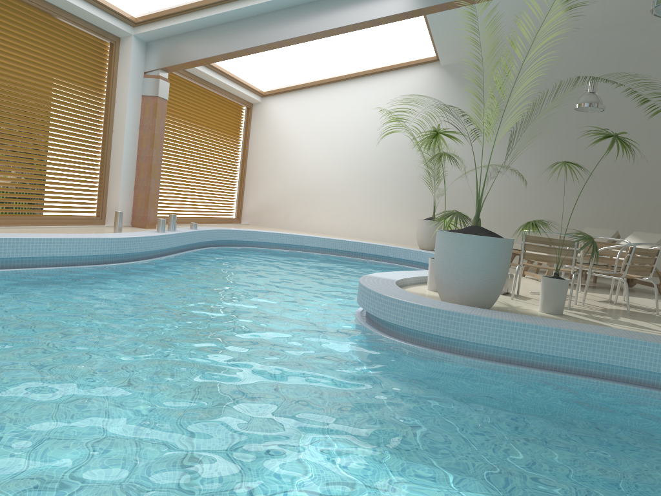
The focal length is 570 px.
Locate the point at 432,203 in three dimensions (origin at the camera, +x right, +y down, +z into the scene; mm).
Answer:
(2348, -1036, 13222)

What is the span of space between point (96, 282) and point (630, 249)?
208 inches

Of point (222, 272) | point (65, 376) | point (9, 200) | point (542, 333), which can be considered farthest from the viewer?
point (9, 200)

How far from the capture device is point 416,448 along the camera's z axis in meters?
2.53

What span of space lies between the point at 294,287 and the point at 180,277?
4.32ft

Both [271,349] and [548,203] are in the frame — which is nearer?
[271,349]

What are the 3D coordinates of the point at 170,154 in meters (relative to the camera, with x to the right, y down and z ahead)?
(-3.19, -1.86, 11.43)

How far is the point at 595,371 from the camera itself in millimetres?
4116

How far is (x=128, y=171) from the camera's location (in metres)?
9.40

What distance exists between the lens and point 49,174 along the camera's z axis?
27.6 feet

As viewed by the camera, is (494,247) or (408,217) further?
(408,217)

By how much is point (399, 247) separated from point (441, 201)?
2.66 m

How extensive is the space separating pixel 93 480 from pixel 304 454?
801mm

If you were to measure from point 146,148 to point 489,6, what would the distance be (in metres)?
6.28

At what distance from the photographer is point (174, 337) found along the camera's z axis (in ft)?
12.9

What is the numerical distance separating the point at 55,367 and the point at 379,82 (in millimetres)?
11599

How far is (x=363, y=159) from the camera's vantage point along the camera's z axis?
13.6 meters

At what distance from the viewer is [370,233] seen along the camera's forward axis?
13.6 m

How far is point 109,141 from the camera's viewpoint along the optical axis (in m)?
9.19

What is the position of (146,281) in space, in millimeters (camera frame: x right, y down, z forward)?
(-1933, 350, 6024)

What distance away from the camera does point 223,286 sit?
20.5 ft

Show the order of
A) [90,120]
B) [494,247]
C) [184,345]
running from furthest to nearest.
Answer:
[90,120] → [494,247] → [184,345]

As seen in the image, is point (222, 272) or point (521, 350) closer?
point (521, 350)
